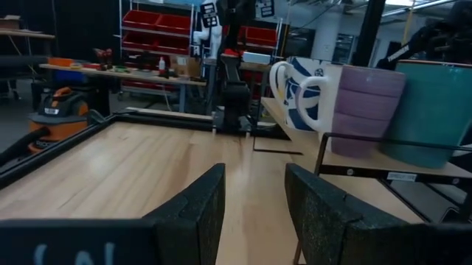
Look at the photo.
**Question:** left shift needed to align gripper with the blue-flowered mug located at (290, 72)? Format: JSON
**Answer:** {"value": false}

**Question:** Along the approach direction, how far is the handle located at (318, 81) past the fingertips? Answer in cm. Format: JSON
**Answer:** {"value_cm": 18.8}

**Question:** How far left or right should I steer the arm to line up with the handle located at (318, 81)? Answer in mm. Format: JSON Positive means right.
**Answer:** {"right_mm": 84}

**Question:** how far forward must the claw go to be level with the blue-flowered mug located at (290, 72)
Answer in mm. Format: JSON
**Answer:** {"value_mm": 271}

